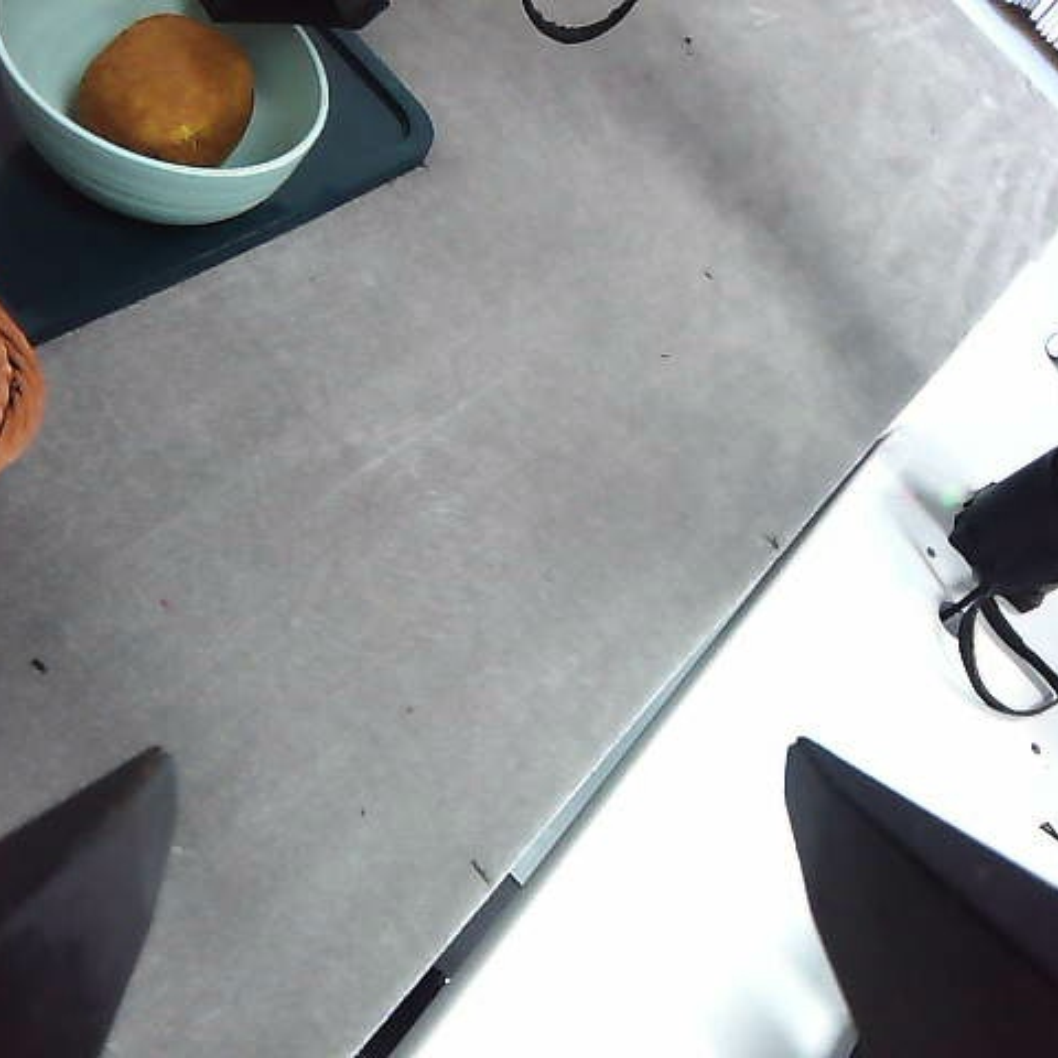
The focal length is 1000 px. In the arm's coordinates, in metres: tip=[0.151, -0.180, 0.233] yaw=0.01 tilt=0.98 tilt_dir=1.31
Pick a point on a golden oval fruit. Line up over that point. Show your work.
Golden oval fruit: pixel (162, 89)
Spot straight below the gripper: (220, 1005)
Error right in the picture ≈ -0.073 m
Error up in the picture ≈ 0.298 m
Picture right, in the arm's axes = (cos(yaw), sin(yaw)) = (cos(0.01), sin(0.01)) = (1.000, 0.010)
Picture up, in the arm's axes = (-sin(yaw), cos(yaw)) = (-0.010, 1.000)
Move = error right * picture right + error up * picture up = -0.073 * (1.000, 0.010) + 0.298 * (-0.010, 1.000) = (-0.076, 0.297) m
Goal = tip + move = (0.151, -0.180) + (-0.076, 0.297) = (0.075, 0.117) m
Length of the move = sqrt((-0.076)^2 + 0.297^2) = 0.307 m
Lined up before the move (within 0.02 m)? 0.307 >= 0.02, so no
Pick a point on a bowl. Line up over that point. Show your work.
Bowl: pixel (137, 188)
Spot straight below the gripper: (220, 1005)
Error right in the picture ≈ -0.074 m
Error up in the picture ≈ 0.261 m
Picture right, in the arm's axes = (cos(yaw), sin(yaw)) = (cos(0.01), sin(0.01)) = (1.000, 0.010)
Picture up, in the arm's axes = (-sin(yaw), cos(yaw)) = (-0.010, 1.000)
Move = error right * picture right + error up * picture up = -0.074 * (1.000, 0.010) + 0.261 * (-0.010, 1.000) = (-0.077, 0.260) m
Goal = tip + move = (0.151, -0.180) + (-0.077, 0.260) = (0.074, 0.080) m
Length of the move = sqrt((-0.077)^2 + 0.260^2) = 0.271 m
Lined up before the move (within 0.02 m)? 0.271 >= 0.02, so no
